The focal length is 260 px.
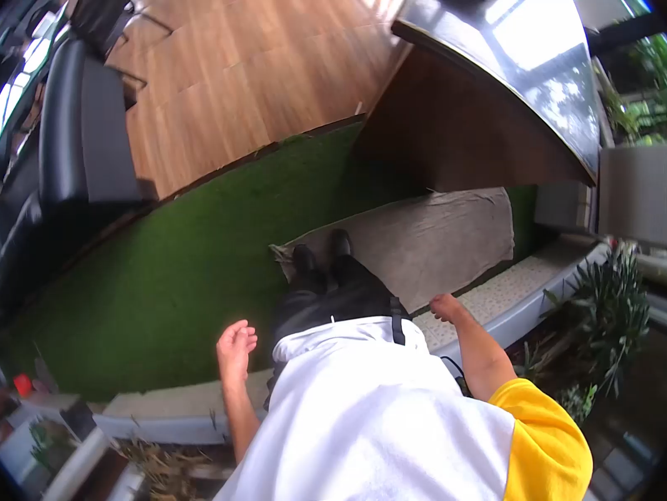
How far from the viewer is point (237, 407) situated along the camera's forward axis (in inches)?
14.79

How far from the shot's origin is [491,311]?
1113 mm

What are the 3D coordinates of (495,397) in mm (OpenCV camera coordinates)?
(199, 183, 233)

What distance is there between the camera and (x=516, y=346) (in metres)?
1.05

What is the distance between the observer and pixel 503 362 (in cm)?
32.9

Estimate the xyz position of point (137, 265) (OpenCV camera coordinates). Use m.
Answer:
(-1.148, 0.097, 1.192)

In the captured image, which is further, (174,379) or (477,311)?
(174,379)

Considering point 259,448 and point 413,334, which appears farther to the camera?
point 413,334

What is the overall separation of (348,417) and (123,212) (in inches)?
60.82

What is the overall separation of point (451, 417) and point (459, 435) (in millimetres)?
27

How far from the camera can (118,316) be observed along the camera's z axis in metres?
1.25

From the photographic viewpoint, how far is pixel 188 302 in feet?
4.16

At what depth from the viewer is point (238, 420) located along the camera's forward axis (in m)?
0.36

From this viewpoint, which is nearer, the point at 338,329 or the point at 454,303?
the point at 338,329

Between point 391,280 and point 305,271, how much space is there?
44.1cm

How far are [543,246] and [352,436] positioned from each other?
1874 millimetres

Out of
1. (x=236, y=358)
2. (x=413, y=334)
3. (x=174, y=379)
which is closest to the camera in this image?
(x=236, y=358)

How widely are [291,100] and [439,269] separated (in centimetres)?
120.4

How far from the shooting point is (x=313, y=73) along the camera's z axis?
1137 mm

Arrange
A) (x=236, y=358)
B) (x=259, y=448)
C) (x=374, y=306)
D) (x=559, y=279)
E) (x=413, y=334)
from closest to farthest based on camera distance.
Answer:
(x=259, y=448), (x=236, y=358), (x=413, y=334), (x=374, y=306), (x=559, y=279)

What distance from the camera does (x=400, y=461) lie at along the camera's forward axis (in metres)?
0.16

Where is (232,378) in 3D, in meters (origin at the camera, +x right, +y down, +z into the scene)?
(-0.184, 0.236, 0.406)

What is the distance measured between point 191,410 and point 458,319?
1.47m
